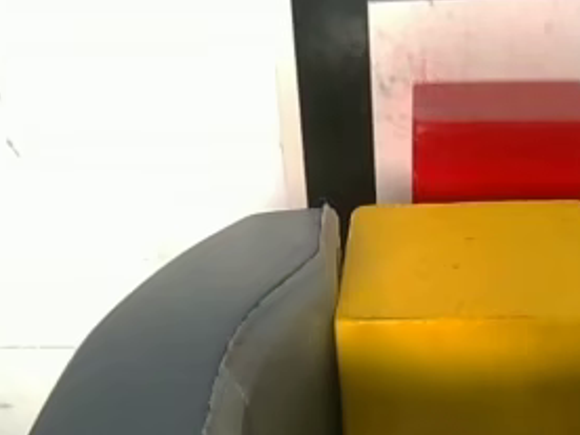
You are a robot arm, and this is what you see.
dist the red cube near (511, 141) to point (503, 169)? No need to be exact. Say it as you would aloud.
Answer: five millimetres
dist point (576, 80) to point (85, 177)? No need to be exact. Say it as you would aloud.
Answer: one hundred twenty-seven millimetres
dist point (486, 5) to point (5, 40)? No need to be exact. Say it as you would aloud.
Answer: one hundred eighteen millimetres
dist point (17, 307) to point (40, 177)? No need to be exact. Say it as you would aloud.
Answer: forty-two millimetres
Depth check: is the red cube near (511, 141) in front of point (85, 177) from the camera's point of view?
Answer: yep
Quick one: point (503, 169) nearer the lens than point (576, 80)?
Answer: yep
Depth to point (5, 40), please. No need to be exact. Say it as you would aloud.
Answer: two hundred twelve millimetres
From this vantage point, how far off is point (40, 177)? No need to be exact. Say it as you would aloud.
Answer: two hundred twenty-four millimetres
